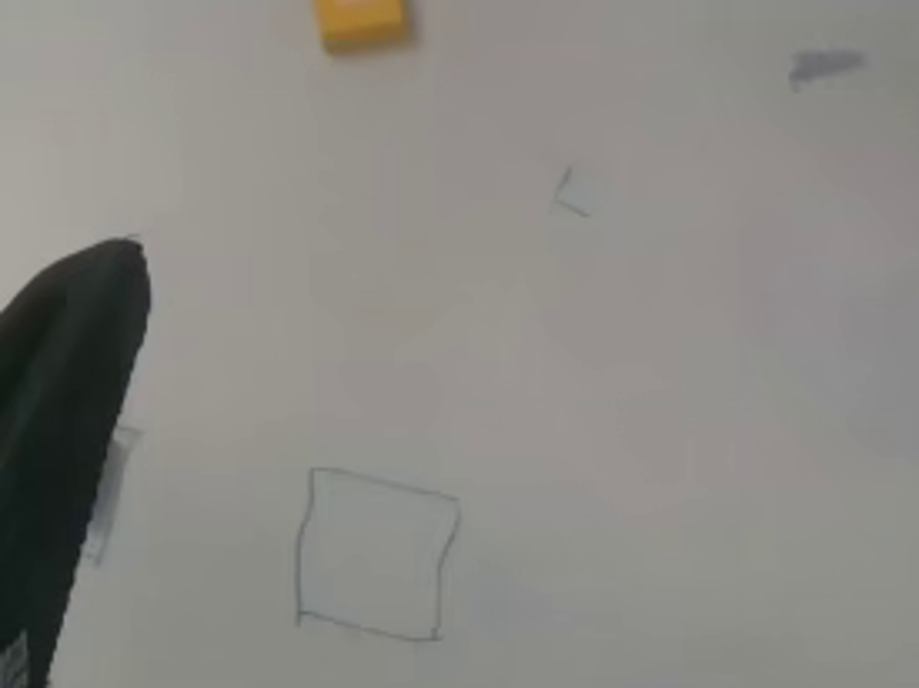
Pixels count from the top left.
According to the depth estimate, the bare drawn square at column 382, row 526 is 0.35 m from the camera.
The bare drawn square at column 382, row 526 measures 0.05 m across.
